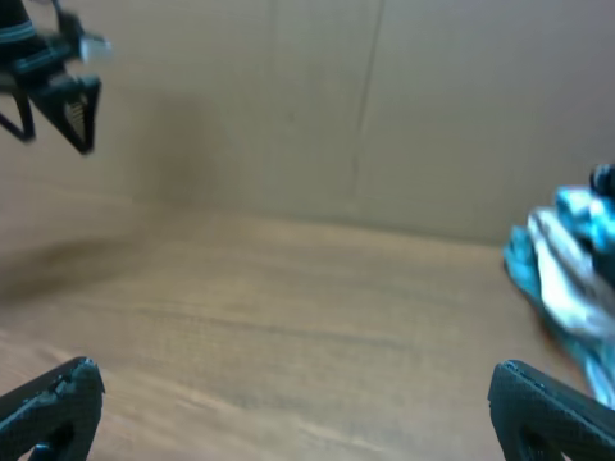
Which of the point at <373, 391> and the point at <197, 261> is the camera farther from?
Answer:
point at <197, 261>
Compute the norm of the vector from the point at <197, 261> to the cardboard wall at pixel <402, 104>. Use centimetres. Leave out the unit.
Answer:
34.6
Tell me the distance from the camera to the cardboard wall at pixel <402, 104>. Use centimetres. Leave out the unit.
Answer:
56.5
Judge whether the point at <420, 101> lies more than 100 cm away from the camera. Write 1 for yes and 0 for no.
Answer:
0
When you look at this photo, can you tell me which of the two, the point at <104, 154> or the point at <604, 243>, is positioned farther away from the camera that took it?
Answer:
point at <104, 154>
